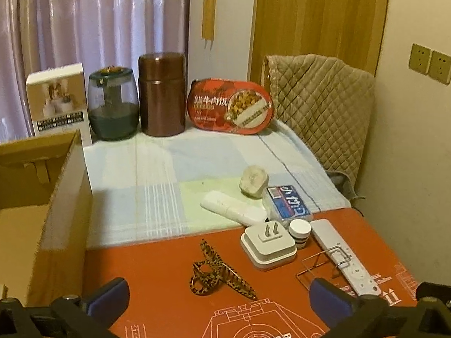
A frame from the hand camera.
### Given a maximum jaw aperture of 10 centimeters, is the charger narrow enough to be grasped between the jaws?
Yes

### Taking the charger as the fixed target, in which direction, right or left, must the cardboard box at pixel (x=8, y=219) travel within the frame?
Right

